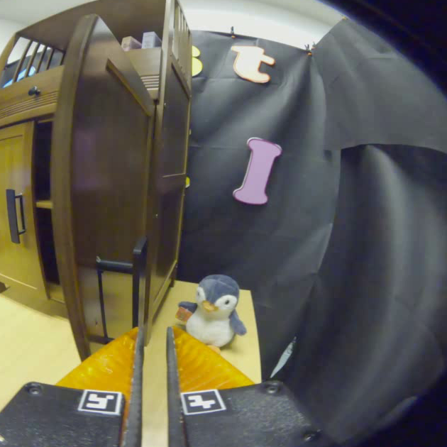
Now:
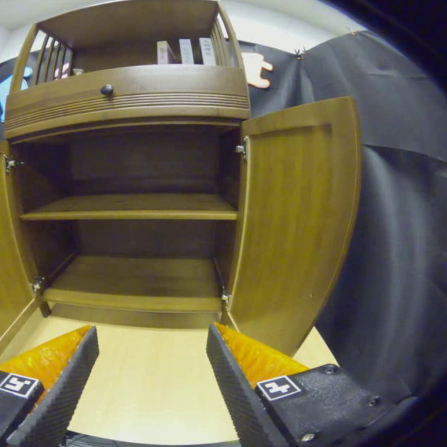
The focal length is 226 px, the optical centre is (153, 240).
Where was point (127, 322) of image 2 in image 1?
[50, 310]
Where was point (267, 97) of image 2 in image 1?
[266, 92]
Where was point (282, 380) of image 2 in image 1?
on the gripper
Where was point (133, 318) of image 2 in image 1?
[63, 310]
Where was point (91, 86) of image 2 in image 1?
[28, 88]
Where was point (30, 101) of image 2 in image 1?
out of view
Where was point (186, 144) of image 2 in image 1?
hidden
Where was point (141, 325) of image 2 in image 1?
[65, 318]
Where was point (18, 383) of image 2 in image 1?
on the gripper
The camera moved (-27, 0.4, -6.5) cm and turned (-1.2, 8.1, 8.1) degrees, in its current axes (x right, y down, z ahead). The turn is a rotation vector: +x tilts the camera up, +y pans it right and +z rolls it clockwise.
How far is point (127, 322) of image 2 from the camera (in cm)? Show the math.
Match in image 1: (50, 310)
Lens distortion: too large to triangulate
Depth by eye: about 64.5 cm
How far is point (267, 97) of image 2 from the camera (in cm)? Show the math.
Match in image 1: (266, 92)
Lens distortion: too large to triangulate
Depth by eye: about 75.9 cm
